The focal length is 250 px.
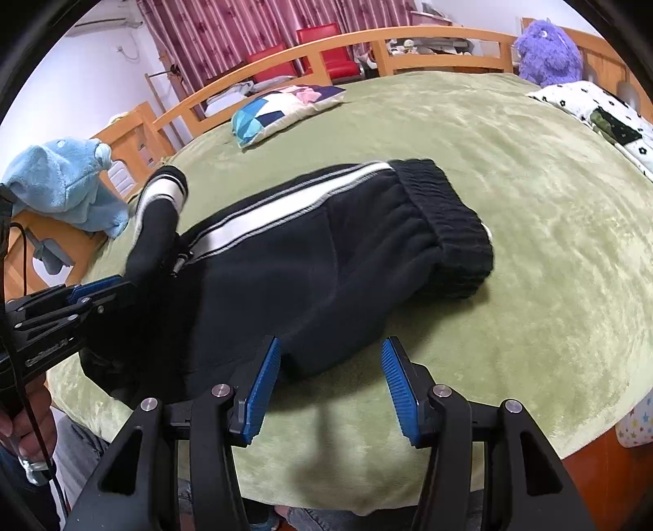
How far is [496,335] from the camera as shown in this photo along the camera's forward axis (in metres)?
0.16

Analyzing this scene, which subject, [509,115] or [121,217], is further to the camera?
[121,217]

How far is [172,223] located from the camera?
0.22 meters

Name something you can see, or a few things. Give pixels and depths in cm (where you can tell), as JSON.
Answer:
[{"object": "wooden-railed bed", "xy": [285, 55]}, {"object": "green blanket", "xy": [509, 244], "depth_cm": 19.7}]

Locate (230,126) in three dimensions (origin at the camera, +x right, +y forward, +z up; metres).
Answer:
(-0.433, 0.880, 0.655)

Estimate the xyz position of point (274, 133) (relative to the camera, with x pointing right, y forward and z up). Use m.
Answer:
(-0.159, 0.613, 0.407)

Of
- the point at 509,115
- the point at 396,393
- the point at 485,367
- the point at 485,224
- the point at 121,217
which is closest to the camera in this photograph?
the point at 396,393

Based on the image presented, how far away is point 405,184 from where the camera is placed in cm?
19.9

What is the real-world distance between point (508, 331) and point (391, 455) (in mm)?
123

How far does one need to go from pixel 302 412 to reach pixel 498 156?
417 mm

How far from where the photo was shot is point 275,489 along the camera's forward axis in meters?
0.13

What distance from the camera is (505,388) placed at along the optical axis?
0.431 feet

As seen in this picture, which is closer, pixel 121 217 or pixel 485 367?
pixel 485 367

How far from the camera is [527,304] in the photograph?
159mm

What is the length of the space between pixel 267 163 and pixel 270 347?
0.47m

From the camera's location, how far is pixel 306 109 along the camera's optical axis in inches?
23.74

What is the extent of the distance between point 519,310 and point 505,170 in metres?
0.23

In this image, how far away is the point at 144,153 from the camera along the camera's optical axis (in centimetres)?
90.1
